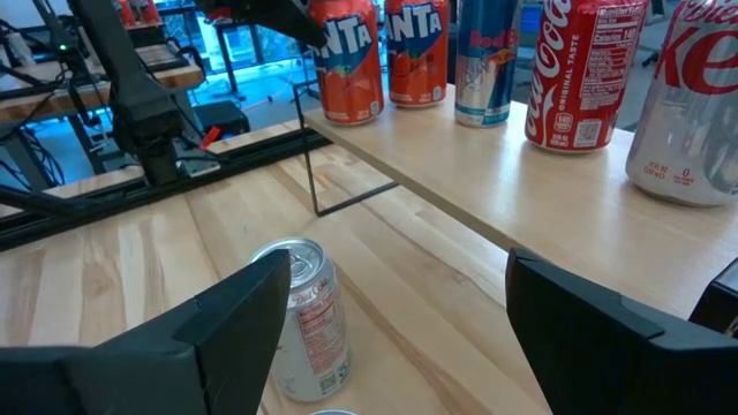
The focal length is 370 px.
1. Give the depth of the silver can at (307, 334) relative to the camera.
25.2 cm
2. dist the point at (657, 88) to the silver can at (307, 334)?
26.5 cm
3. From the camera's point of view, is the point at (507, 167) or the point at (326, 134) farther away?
the point at (326, 134)
